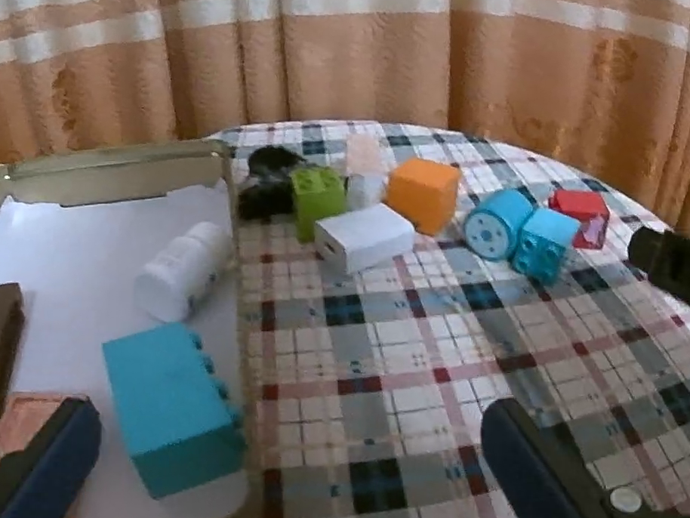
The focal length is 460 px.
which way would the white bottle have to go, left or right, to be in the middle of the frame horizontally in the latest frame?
right

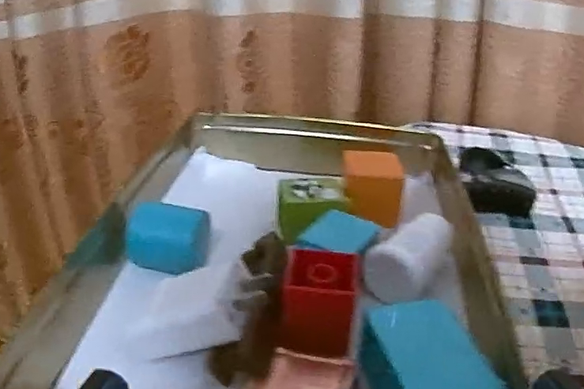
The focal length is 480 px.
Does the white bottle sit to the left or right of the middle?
right

